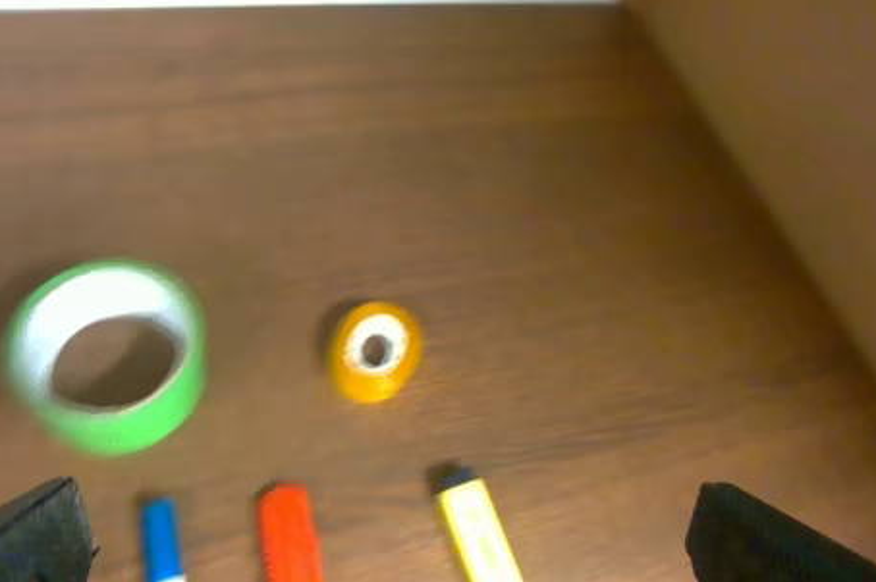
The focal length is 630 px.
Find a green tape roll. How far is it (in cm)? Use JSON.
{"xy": [110, 290], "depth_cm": 33.9}
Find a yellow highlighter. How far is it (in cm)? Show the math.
Position in the image: (483, 563)
Edge pixels: (462, 561), (506, 543)
Apparent span = √((506 − 462)² + (561 − 543)²) = 48 px
Actual span ≈ 2.6 cm
Depth = focal length × actual span / apparent span = 630 × 2.6 / 48 = 34.1 cm
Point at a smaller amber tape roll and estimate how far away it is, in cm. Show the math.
Position in the image: (375, 343)
Edge pixels: (338, 387), (410, 315)
Apparent span = √((410 − 338)² + (387 − 315)²) = 102 px
Actual span ≈ 6.2 cm
Depth = focal length × actual span / apparent span = 630 × 6.2 / 102 = 38.3 cm
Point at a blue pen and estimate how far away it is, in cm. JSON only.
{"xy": [164, 575], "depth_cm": 29.5}
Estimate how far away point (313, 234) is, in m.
0.426
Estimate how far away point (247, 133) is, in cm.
45.5
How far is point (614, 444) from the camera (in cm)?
39.8
